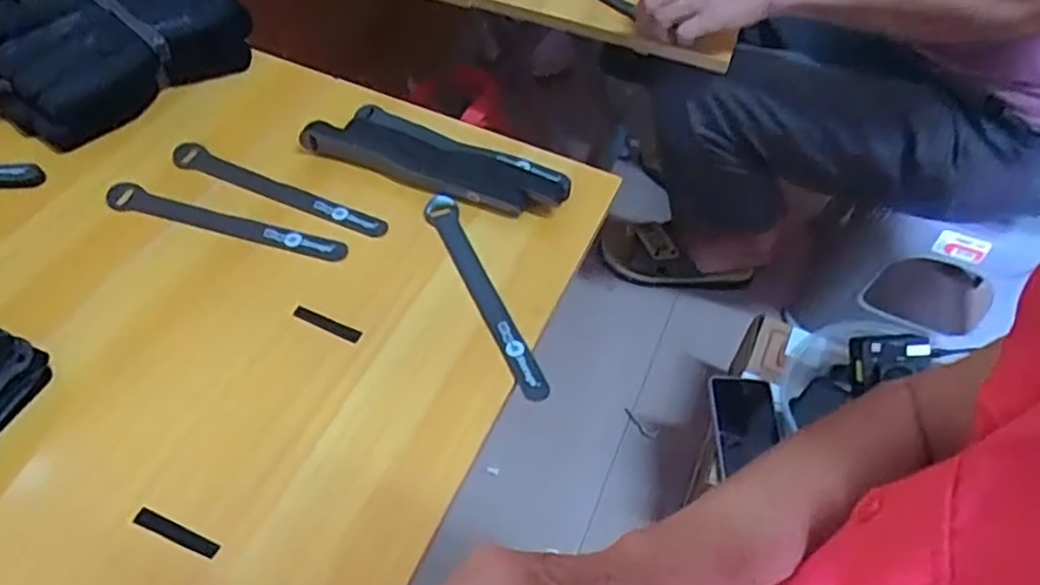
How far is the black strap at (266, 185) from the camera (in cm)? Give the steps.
Edge pixels: (174, 150), (387, 228)
True size ≈ 18.8 cm
Size in pixels = √((387 - 174)² + (228 - 150)²) = 227 px
Focal length ≈ 680 px
Distance = focal length × true size / size in pixels = 680 × 18.8 / 227 = 56.3 cm
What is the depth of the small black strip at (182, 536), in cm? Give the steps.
Edge pixels: (137, 513), (216, 554)
True size ≈ 5.1 cm
Size in pixels = √((216 - 137)² + (554 - 513)²) = 89 px
Distance = focal length × true size / size in pixels = 680 × 5.1 / 89 = 39.0 cm
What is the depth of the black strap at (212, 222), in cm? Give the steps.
Edge pixels: (108, 192), (348, 251)
True size ≈ 19.4 cm
Size in pixels = √((348 - 108)² + (251 - 192)²) = 247 px
Distance = focal length × true size / size in pixels = 680 × 19.4 / 247 = 53.4 cm
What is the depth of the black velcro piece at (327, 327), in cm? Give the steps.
Edge pixels: (294, 310), (360, 339)
True size ≈ 5.1 cm
Size in pixels = √((360 - 294)² + (339 - 310)²) = 72 px
Distance = focal length × true size / size in pixels = 680 × 5.1 / 72 = 48.2 cm
